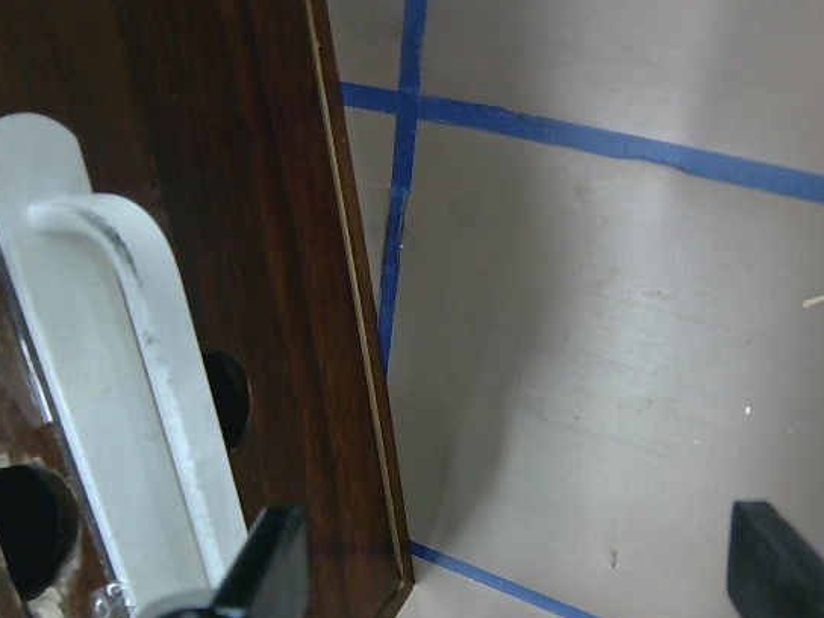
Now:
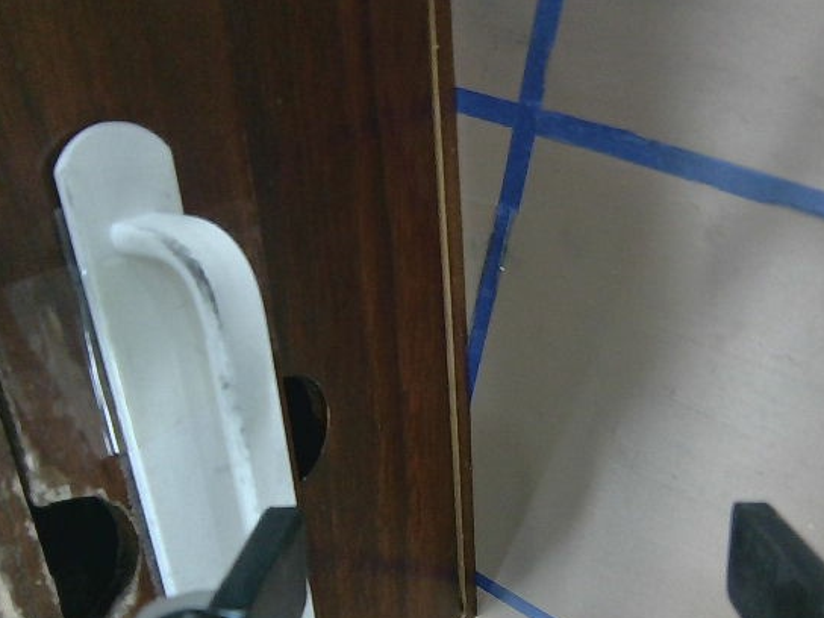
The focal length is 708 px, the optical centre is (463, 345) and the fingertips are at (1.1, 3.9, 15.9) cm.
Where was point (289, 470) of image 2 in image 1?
[219, 428]
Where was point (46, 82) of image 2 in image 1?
out of view
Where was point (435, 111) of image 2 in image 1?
[322, 103]
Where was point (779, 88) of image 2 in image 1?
[620, 57]
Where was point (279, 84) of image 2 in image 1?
[172, 79]
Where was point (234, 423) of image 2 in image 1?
[160, 375]
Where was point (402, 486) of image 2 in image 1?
[328, 459]
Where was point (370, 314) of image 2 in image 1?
[280, 293]
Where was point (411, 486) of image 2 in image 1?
[337, 459]
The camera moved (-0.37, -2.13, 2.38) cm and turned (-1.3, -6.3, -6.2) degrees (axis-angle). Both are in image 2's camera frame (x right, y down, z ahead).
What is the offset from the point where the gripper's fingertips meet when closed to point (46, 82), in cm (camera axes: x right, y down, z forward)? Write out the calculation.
Same point in image 1: out of view, so can't triangulate
Depth by eye ≈ 14.7 cm
Right of the camera = (x - centre x) * depth / focal length = (46 - 463) * 14.7 / 708 = -8.7 cm
Down from the camera = (y - centre y) * depth / focal length = (82 - 345) * 14.7 / 708 = -5.5 cm
Offset = (right, down, depth) - fingertips = (-8.7, -5.5, 14.7) - (1.1, 3.9, 15.9) = (-9.8, -9.4, -1.2) cm
Would the fingertips close on that exact spot? no
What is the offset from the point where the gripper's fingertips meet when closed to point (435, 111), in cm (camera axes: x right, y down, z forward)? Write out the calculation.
Same point in image 1: (322, 103)
Lens distortion: small
With the camera's turn undone = (322, 103) rotated by (1.3, 6.3, 6.2) degrees = (428, 79)
Disparity in y = 79 - 111 = -32 px
Pixels from centre = 79 - 345 = -266 px
Depth = (focal length * move down - pixels from centre * move ahead) / disparity = (708 * (-2.13) - (-266) * 2.38) / (-32) = (-1508.04 - (-633.08)) / (-32) = -874.96 / (-32) = 27.3 cm
Right of the camera = (x - centre x) * depth / focal length = (435 - 463) * 27.3 / 708 = -1.1 cm
Down from the camera = (y - centre y) * depth / focal length = (111 - 345) * 27.3 / 708 = -9.0 cm
Offset = (right, down, depth) - fingertips = (-1.1, -9.0, 27.3) - (1.1, 3.9, 15.9) = (-2.2, -12.9, 11.4) cm
Would the fingertips close on that exact spot? no
